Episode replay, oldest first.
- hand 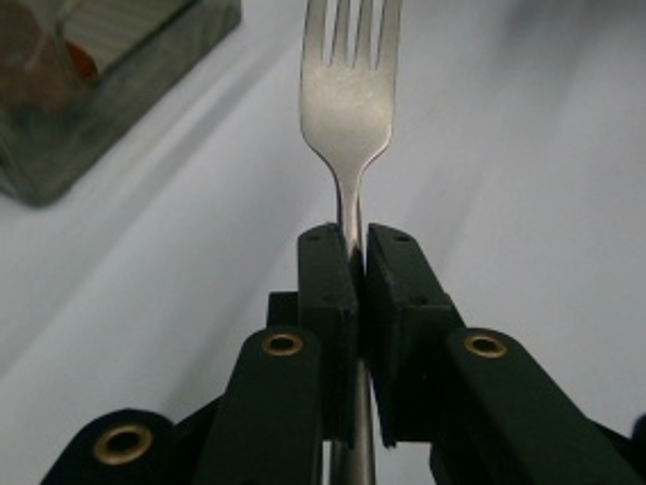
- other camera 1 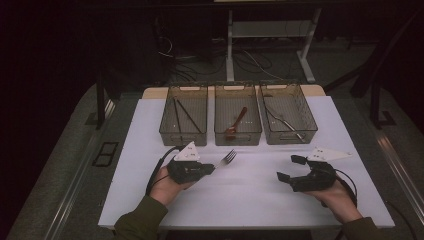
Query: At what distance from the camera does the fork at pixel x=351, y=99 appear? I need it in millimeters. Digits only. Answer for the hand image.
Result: 137
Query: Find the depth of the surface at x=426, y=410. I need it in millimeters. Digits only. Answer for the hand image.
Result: 80
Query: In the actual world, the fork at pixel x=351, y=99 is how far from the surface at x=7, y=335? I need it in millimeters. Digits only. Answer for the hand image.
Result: 132
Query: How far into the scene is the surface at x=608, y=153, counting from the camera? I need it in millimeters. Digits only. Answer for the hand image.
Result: 223
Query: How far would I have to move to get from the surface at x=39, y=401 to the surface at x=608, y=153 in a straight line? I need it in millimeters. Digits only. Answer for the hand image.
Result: 243
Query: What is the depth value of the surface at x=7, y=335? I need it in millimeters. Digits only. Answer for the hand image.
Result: 156
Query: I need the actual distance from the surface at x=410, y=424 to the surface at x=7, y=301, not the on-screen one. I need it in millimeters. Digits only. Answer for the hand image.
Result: 146
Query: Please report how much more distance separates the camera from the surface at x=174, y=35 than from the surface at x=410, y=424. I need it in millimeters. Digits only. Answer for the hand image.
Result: 129
